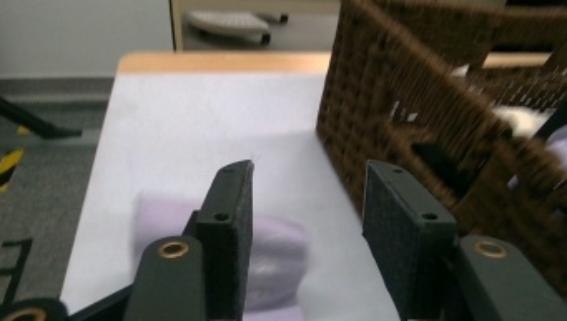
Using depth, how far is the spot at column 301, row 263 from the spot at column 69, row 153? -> 1.213 meters
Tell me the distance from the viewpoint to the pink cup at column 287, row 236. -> Not in view
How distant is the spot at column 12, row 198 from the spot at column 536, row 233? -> 1.247 meters
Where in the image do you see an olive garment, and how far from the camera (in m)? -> Olive garment not visible
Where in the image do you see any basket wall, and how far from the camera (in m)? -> column 386, row 112, 0.229 meters
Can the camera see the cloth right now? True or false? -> True
